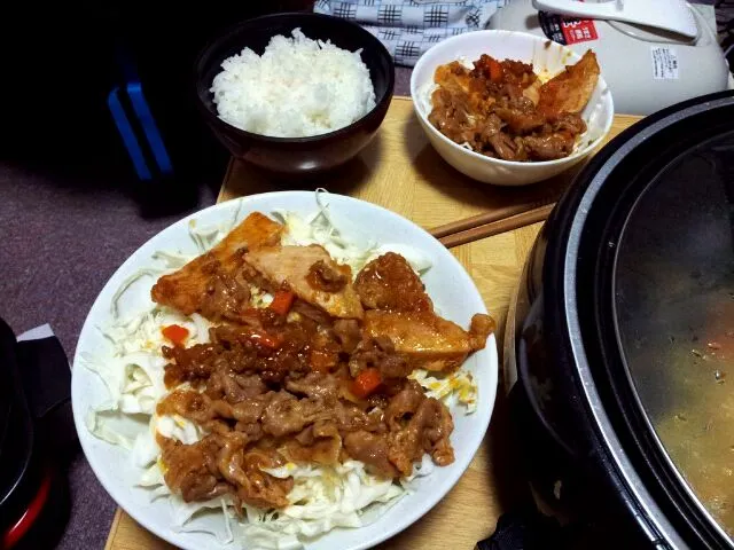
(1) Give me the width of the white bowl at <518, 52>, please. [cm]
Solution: 12.9 centimetres
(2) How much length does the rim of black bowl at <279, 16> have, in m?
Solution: 0.121 metres
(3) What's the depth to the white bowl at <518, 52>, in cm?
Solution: 64.6 centimetres
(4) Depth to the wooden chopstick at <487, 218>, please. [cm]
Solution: 57.8 centimetres
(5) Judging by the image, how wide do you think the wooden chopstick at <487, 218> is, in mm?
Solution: 6 millimetres
